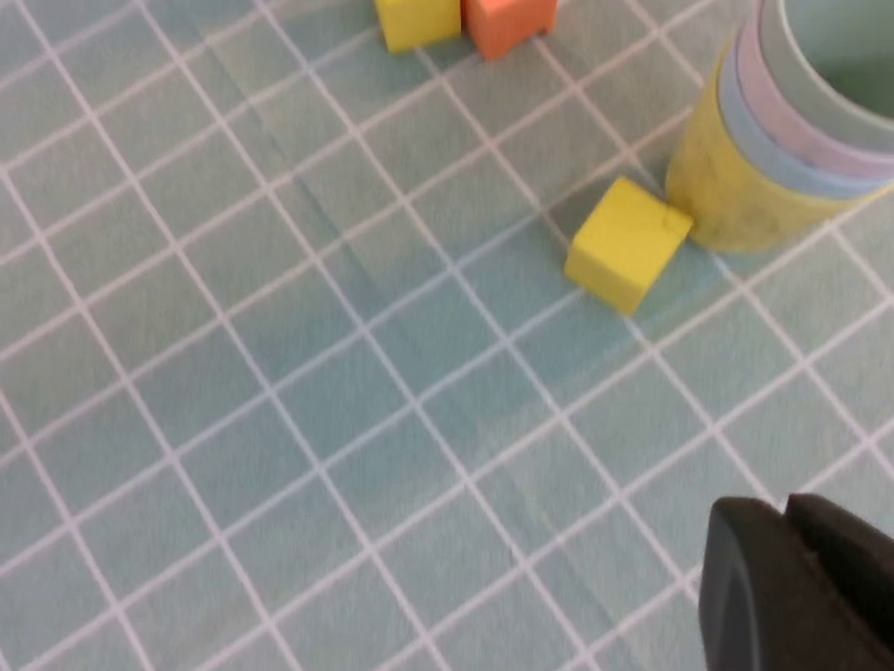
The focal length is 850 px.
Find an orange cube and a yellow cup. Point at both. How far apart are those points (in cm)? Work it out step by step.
Orange cube: at (497, 24), depth ≈ 37.3 cm
Yellow cup: at (743, 213), depth ≈ 30.9 cm
Offset across the image ≈ 12.6 cm
Depth offset = 37.3 − 30.9 = 6.4 cm
Distance = √(offset across the image² + depth offset²) = √(12.6² + 6.4²) = 14.1 cm
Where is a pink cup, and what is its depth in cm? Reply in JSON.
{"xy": [784, 125], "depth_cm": 25.4}
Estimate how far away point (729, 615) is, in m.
0.104
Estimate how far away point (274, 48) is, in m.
0.402
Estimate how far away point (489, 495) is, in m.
0.345
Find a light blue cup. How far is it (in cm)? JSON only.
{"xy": [764, 154], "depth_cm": 26.9}
